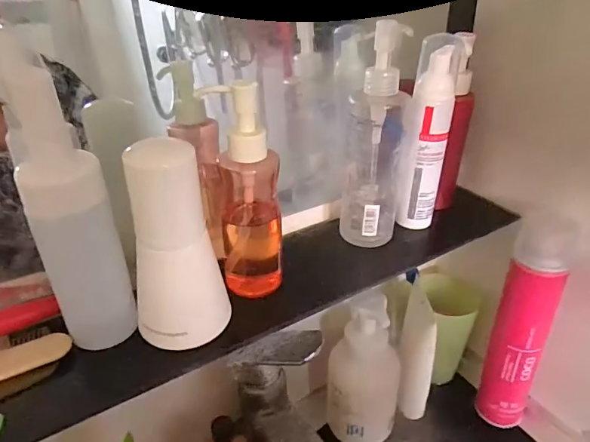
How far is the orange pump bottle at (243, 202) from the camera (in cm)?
32.1
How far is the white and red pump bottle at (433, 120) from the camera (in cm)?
40.2
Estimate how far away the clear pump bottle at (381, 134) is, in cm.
38.2
